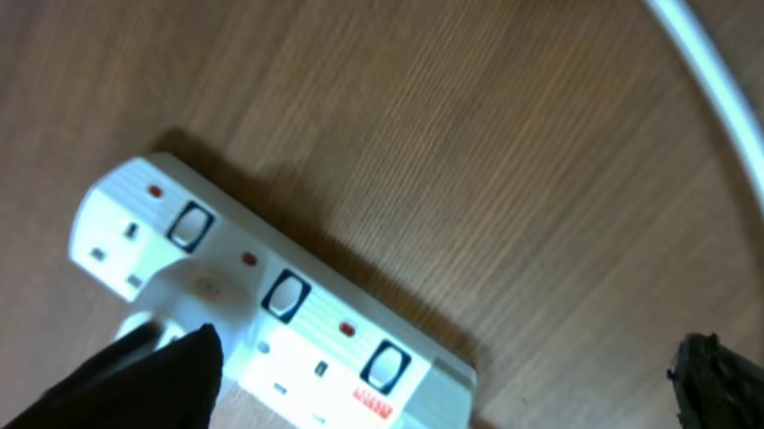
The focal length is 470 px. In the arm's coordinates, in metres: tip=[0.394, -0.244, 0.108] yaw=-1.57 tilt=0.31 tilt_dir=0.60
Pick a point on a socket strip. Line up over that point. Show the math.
Socket strip: pixel (281, 306)
Going straight down, the gripper lands at: (496, 219)
Offset right in the picture: about -0.092 m
Offset up in the picture: about -0.039 m
Picture right, in the arm's axes = (cos(yaw), sin(yaw)) = (cos(-1.57), sin(-1.57)) = (0.001, -1.000)
Picture up, in the arm's axes = (-sin(yaw), cos(yaw)) = (1.000, 0.001)
Move = offset right * picture right + offset up * picture up = -0.092 * (0.001, -1.000) + (-0.039) * (1.000, 0.001) = (-0.039, 0.092) m
Target = tip + move = (0.394, -0.244) + (-0.039, 0.092) = (0.355, -0.152) m
Distance to move = sqrt((-0.039)^2 + 0.092^2) = 0.100 m
Lined up before moving (within 0.02 m)? 0.100 >= 0.02, so no
